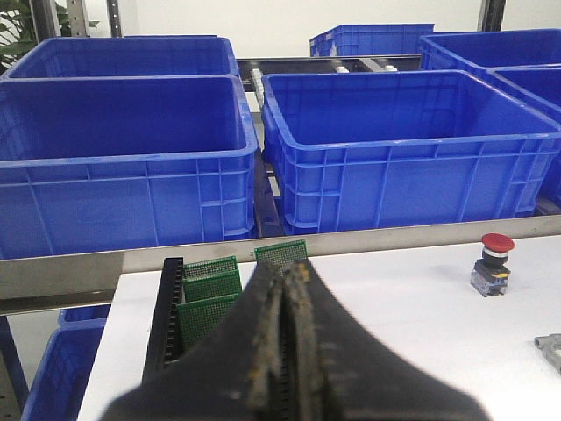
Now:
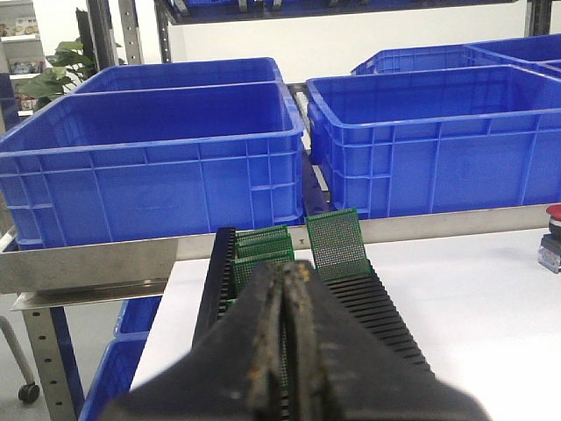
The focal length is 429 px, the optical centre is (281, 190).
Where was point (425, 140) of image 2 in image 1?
[375, 162]
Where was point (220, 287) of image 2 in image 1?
[165, 341]
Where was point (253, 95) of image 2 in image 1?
[206, 89]
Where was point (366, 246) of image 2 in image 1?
[314, 259]
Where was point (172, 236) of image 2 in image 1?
[117, 249]
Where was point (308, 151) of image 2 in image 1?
[261, 147]
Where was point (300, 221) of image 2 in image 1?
[250, 235]
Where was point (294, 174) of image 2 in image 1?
[246, 189]
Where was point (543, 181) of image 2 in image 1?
[481, 199]
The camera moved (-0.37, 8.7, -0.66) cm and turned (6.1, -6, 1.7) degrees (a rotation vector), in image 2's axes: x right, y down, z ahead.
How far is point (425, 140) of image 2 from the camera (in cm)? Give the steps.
Match in image 1: (375, 162)
Lens distortion: small
With the camera's turn undone = (375, 162) rotated by (-6.1, 6, -1.7) degrees = (423, 204)
Disparity in y = 204 − 140 = 64 px
Pixels from centre = 204 − 190 = 14 px
Depth = (focal length × move down − pixels from centre × move ahead) / disparity = (429 × 8.7 − 14 × (-0.66)) / 64 = (3732.3 − (-9.24)) / 64 = 3741.54 / 64 = 58.5 cm
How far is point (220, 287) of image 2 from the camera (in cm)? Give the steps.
Match in image 1: (165, 341)
Lens distortion: small
With the camera's turn undone = (165, 341) rotated by (-6.1, 6, -1.7) degrees = (213, 393)
Disparity in y = 393 − 287 = 106 px
Pixels from centre = 393 − 190 = 203 px
Depth = (focal length × move down − pixels from centre × move ahead) / disparity = (429 × 8.7 − 203 × (-0.66)) / 106 = (3732.3 − (-133.98)) / 106 = 3866.28 / 106 = 36.5 cm
